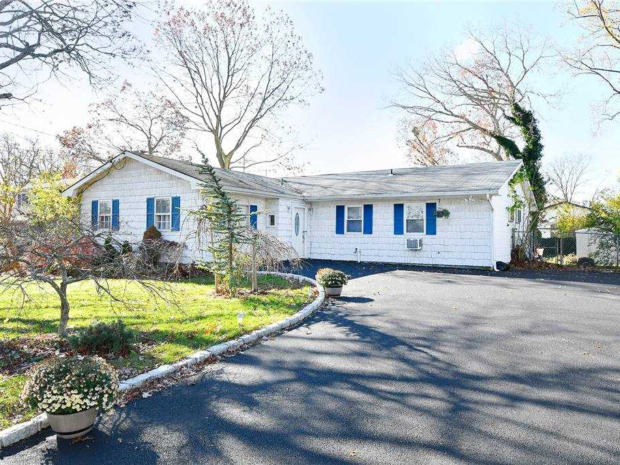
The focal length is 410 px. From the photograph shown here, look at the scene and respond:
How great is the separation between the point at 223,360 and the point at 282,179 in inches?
662

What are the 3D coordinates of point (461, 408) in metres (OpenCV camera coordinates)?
(1.44, 1.67, 3.86)

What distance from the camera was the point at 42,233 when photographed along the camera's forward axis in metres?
5.63

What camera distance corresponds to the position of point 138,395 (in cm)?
431

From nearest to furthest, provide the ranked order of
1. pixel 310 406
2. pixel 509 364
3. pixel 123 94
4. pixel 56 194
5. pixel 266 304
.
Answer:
pixel 310 406 < pixel 509 364 < pixel 266 304 < pixel 56 194 < pixel 123 94

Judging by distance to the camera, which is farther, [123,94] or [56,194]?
[123,94]

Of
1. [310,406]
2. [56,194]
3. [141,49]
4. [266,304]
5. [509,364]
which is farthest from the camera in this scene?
[56,194]

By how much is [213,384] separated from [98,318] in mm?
4074

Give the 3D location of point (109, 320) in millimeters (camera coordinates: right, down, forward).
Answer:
(-3535, 1560, 7359)

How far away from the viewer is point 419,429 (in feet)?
11.5

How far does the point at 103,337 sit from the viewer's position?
217 inches

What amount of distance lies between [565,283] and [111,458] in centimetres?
1252

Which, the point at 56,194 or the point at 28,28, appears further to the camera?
the point at 56,194

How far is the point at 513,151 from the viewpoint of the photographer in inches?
788

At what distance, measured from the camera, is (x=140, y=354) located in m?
5.44

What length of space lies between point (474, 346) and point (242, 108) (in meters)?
26.9

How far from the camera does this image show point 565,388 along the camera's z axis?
4.29m

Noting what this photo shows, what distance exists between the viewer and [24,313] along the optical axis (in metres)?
8.03

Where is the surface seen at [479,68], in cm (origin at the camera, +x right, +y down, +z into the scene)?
(1135, -1095, 2715)

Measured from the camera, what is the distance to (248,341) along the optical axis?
241 inches

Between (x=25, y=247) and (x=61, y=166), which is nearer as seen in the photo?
(x=25, y=247)

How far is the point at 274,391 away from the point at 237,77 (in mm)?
27749

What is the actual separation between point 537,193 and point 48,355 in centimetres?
1988
